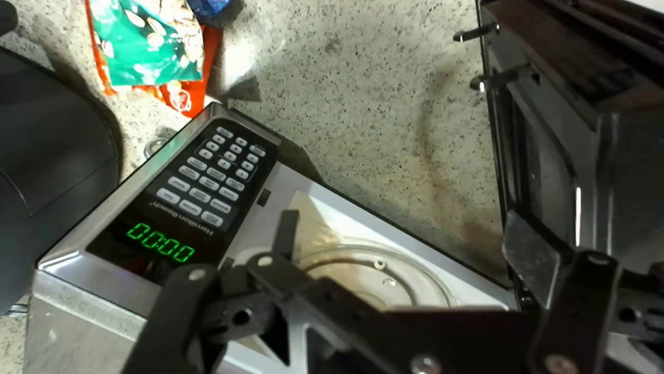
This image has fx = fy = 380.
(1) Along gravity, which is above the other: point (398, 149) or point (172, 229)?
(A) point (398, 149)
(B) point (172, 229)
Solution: (B)
